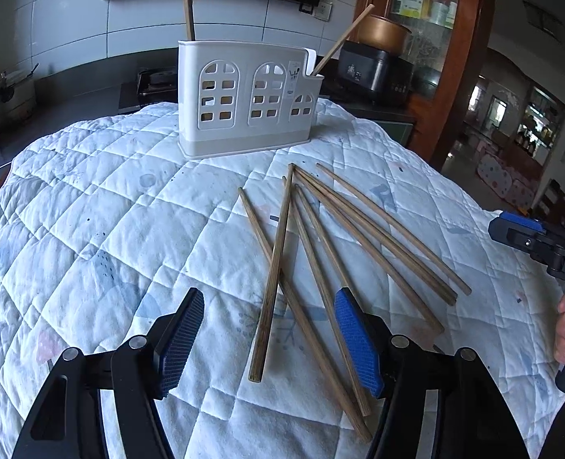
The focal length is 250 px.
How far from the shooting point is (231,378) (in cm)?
12.2

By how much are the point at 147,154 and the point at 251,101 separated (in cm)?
14.9

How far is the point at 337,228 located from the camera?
9.10 inches

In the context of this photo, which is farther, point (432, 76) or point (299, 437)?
point (432, 76)

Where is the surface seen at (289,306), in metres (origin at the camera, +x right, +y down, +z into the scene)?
(0.005, 0.052, 0.163)

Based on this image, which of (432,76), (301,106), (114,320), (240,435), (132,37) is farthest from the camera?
(432,76)

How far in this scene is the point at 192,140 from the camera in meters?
0.269

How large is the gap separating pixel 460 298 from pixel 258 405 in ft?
0.673

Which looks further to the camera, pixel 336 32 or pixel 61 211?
pixel 336 32

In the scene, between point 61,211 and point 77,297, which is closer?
point 77,297

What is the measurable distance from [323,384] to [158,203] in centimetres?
20.4

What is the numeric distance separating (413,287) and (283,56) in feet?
0.916

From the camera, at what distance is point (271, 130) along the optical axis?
1.029 feet

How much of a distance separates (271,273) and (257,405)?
0.293 feet

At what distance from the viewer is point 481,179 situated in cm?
296.5

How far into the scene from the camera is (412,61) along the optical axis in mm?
894

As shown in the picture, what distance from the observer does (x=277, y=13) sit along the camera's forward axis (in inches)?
31.36

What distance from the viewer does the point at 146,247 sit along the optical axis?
176 millimetres

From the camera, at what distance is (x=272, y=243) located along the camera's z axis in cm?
20.3

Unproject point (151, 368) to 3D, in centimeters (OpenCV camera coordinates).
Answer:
(-4.2, 4.5, 6.3)

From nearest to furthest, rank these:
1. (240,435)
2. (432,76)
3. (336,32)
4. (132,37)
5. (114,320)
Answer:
(240,435)
(114,320)
(132,37)
(432,76)
(336,32)

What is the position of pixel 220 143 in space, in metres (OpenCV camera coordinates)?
(-0.075, -0.105, 0.288)

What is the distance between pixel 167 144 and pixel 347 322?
313mm
